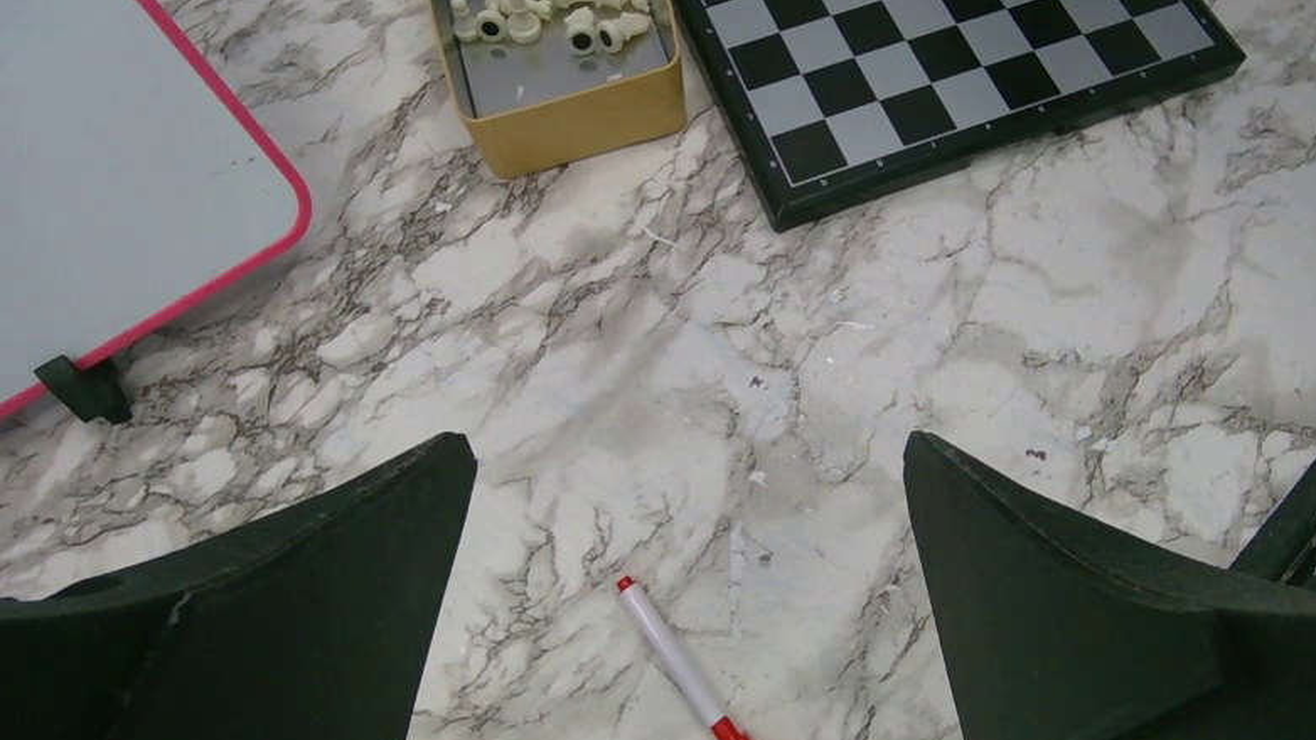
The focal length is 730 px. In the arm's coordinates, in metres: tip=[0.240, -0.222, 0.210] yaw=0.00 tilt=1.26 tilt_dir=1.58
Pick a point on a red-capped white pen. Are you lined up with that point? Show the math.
Red-capped white pen: pixel (681, 668)
Going straight down, the gripper lands at: (716, 561)
Error right in the picture ≈ -0.015 m
Error up in the picture ≈ -0.044 m
Picture right, in the arm's axes = (cos(yaw), sin(yaw)) = (cos(0.00), sin(0.00)) = (1.000, 0.000)
Picture up, in the arm's axes = (-sin(yaw), cos(yaw)) = (0.000, 1.000)
Move = error right * picture right + error up * picture up = -0.015 * (1.000, 0.000) + (-0.044) * (0.000, 1.000) = (-0.015, -0.044) m
Target = tip + move = (0.240, -0.222) + (-0.015, -0.044) = (0.225, -0.266) m
Distance to move = sqrt((-0.015)^2 + (-0.044)^2) = 0.046 m
Lined up (within 0.02 m)? 0.046 >= 0.02, so no
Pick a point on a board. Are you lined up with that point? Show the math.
Board: pixel (895, 56)
Going straight down, the gripper lands at: (716, 561)
Error right in the picture ≈ 0.101 m
Error up in the picture ≈ 0.266 m
Picture right, in the arm's axes = (cos(yaw), sin(yaw)) = (cos(0.00), sin(0.00)) = (1.000, 0.000)
Picture up, in the arm's axes = (-sin(yaw), cos(yaw)) = (0.000, 1.000)
Move = error right * picture right + error up * picture up = 0.101 * (1.000, 0.000) + 0.266 * (0.000, 1.000) = (0.101, 0.266) m
Target = tip + move = (0.240, -0.222) + (0.101, 0.266) = (0.341, 0.044) m
Distance to move = sqrt(0.101^2 + 0.266^2) = 0.285 m
Lined up (within 0.02 m)? 0.285 >= 0.02, so no
